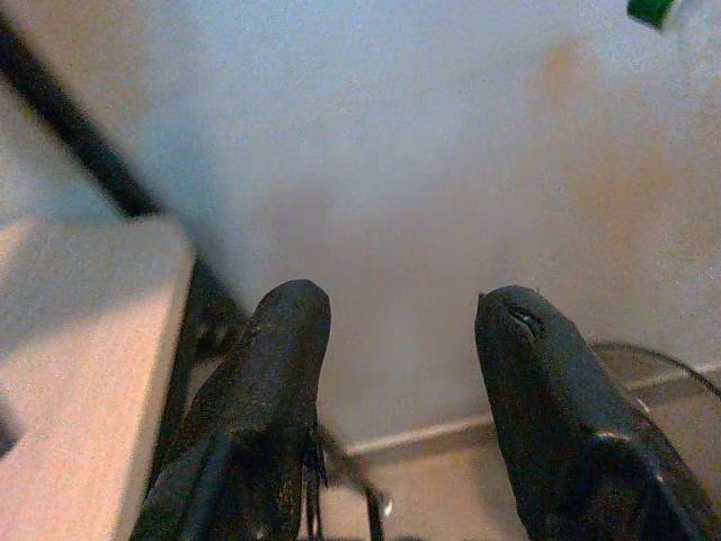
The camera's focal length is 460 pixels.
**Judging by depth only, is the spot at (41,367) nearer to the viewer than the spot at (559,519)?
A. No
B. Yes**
A

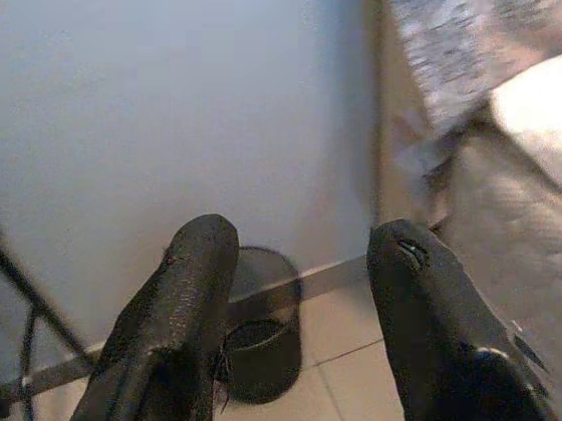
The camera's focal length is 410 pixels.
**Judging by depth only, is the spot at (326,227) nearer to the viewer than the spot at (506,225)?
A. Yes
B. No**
B

